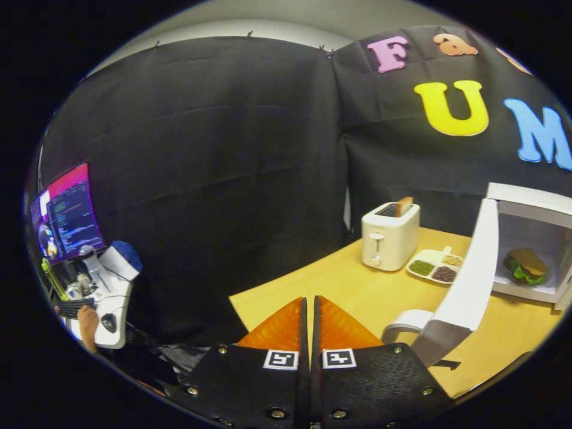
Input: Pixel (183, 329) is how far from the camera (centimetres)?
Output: 73.9 centimetres
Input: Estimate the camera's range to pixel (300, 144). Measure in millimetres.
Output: 855 millimetres
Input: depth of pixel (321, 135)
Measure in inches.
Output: 35.3 inches
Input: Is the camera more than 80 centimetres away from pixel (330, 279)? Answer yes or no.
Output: no
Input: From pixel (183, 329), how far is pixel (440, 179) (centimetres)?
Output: 146.9 centimetres
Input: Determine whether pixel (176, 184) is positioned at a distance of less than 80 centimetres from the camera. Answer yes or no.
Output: yes
